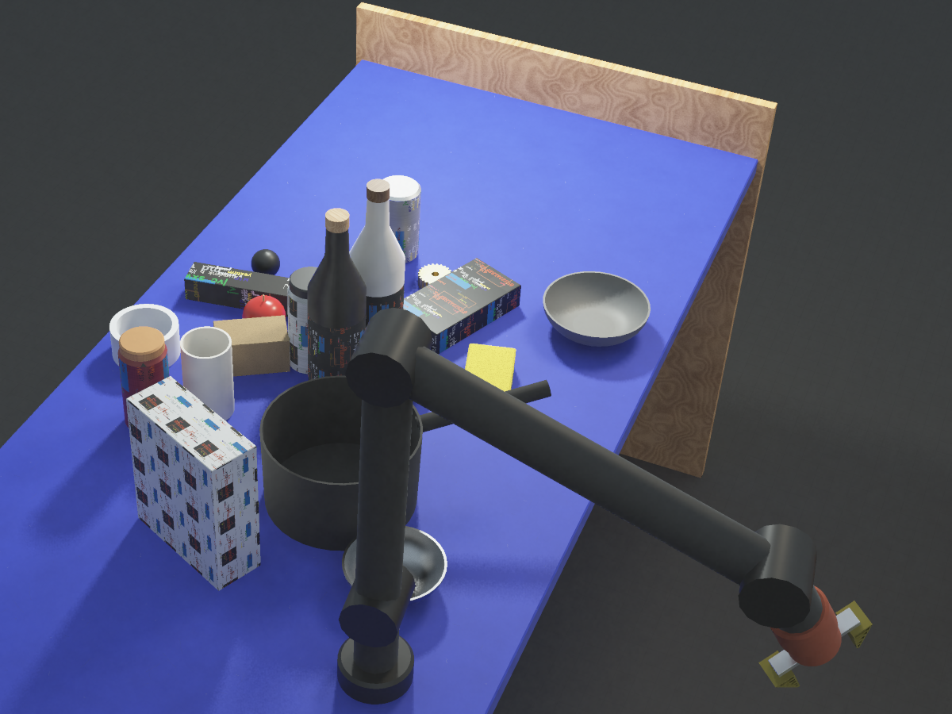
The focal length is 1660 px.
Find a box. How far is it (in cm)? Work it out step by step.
Pixel: (258, 344)
Opposite edges: (250, 318), (255, 374)
Size in pixels = √((255 − 250)² + (374 − 318)²) = 56 px
Actual size ≈ 7.6 cm
Distance = focal length × actual size / size in pixels = 1660 × 7.6 / 56 = 225.3 cm
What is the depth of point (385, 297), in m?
2.191
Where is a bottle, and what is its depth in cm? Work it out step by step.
Pixel: (335, 303)
Opposite edges: (307, 294), (366, 293)
Size in pixels = √((366 − 307)² + (294 − 293)²) = 59 px
Actual size ≈ 7.5 cm
Distance = focal length × actual size / size in pixels = 1660 × 7.5 / 59 = 211.0 cm
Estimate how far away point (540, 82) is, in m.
2.853
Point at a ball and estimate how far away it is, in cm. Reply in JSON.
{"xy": [265, 262], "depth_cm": 242.3}
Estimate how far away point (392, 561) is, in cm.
173.8
